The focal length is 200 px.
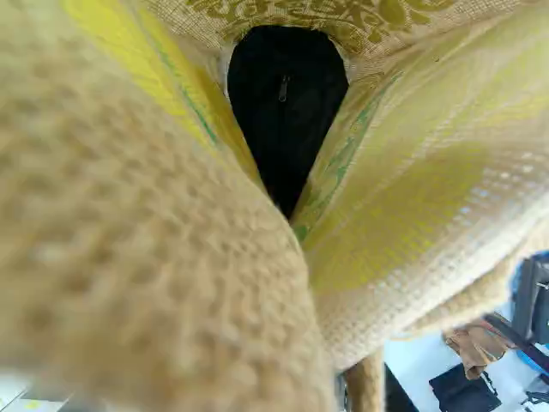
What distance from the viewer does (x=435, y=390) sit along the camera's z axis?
1.318m

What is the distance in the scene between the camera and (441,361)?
4.301 ft

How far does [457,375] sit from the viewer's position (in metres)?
1.304

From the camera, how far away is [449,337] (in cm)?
123.4

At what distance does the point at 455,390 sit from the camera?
1265 millimetres

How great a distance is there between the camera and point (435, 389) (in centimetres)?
132.0
